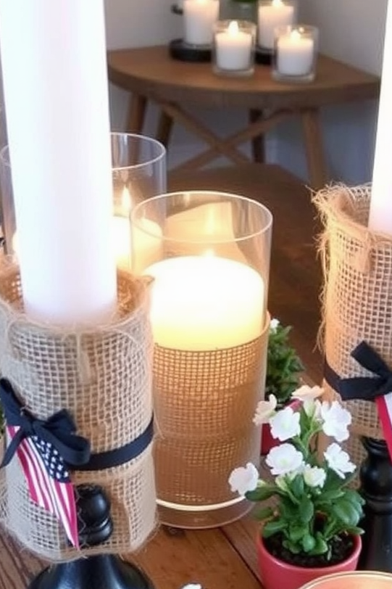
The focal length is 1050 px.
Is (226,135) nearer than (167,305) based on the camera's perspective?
No

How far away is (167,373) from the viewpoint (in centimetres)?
73

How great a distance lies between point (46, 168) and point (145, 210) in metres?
0.21

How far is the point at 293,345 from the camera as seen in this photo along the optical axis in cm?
107

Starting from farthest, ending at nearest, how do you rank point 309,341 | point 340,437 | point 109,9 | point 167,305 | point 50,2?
point 109,9 > point 309,341 > point 167,305 > point 340,437 > point 50,2

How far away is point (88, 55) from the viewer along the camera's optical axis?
0.52 m

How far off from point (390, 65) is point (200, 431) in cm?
29

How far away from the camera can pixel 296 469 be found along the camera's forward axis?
2.12 feet

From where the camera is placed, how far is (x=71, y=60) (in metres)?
0.52

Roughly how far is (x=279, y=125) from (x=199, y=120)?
235 millimetres

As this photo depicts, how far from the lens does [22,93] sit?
1.72ft

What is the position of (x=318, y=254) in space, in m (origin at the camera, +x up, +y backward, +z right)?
(0.05, -1.25, 0.14)

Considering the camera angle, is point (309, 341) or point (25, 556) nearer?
point (25, 556)

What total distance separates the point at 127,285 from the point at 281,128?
2.45 m

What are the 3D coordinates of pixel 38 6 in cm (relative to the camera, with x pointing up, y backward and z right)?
(13, -50, -7)

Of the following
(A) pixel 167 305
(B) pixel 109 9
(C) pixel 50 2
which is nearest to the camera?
(C) pixel 50 2

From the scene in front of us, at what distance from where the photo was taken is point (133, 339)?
576 mm

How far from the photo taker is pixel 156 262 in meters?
0.74

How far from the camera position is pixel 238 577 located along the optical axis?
712 mm

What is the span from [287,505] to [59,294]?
210 millimetres

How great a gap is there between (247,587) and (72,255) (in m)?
0.28

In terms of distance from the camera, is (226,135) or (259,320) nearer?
(259,320)

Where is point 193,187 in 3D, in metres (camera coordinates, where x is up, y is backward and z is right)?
(0.15, -1.50, 0.00)
